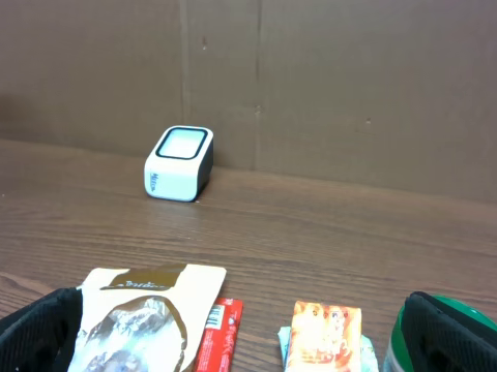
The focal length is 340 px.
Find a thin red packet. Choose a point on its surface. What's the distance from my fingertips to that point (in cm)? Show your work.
Where the fingertips would meet: at (242, 307), depth ~ 9.5 cm
Thin red packet: at (220, 336), depth ~ 29.2 cm
Forward = object depth - fingertip depth = 29.2 - 9.5 = 19.7 cm
Right of the fingertips ~ -2.0 cm
Down from the fingertips ~ 9.7 cm
Total distance = sqrt(forward**2 + right**2 + down**2) = sqrt(19.7**2 + (-2.0)**2 + 9.7**2) = 22.0 cm
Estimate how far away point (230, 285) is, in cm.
36.5
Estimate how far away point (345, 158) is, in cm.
59.7
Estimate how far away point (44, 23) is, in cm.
67.1
